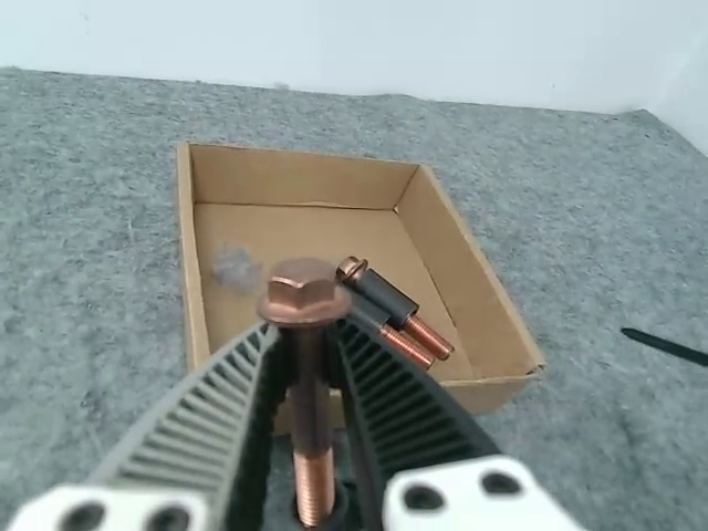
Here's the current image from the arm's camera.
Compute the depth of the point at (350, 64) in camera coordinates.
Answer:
51.7 cm or so.
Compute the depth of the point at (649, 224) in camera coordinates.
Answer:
48.8 cm or so.
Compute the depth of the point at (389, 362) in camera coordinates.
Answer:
10.2 cm or so.
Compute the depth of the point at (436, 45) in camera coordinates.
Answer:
53.5 cm or so.
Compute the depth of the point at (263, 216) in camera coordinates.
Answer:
36.0 cm or so.
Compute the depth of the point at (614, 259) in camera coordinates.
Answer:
43.2 cm or so.
